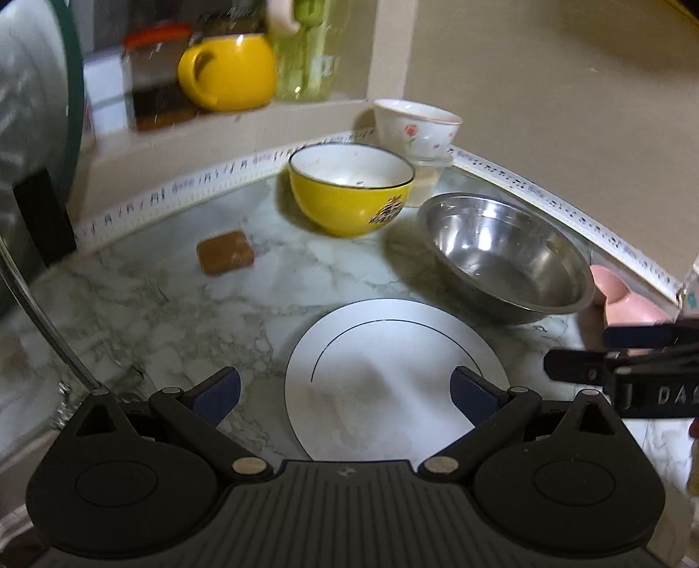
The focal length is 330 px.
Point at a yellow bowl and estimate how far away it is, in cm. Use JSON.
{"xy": [350, 188], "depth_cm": 27.1}
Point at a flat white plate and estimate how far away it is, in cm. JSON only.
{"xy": [385, 376], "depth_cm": 22.0}
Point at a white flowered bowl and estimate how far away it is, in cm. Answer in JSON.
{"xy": [415, 127], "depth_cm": 32.5}
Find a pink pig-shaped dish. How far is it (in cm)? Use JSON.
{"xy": [621, 297], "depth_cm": 29.3}
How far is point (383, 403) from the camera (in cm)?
20.5
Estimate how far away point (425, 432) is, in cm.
19.2
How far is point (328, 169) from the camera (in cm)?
36.8
